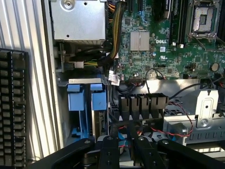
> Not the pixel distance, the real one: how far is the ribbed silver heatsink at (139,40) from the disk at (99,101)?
I get 190 millimetres.
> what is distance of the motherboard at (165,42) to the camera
333 millimetres or so.
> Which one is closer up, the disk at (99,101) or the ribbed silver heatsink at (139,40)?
Closer: the disk
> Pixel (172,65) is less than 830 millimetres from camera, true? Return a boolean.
True
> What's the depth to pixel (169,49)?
Close to 338 millimetres.
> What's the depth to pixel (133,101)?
Roughly 276 millimetres.
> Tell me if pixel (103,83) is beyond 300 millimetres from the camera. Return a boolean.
False
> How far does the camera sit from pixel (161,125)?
Around 289 millimetres.
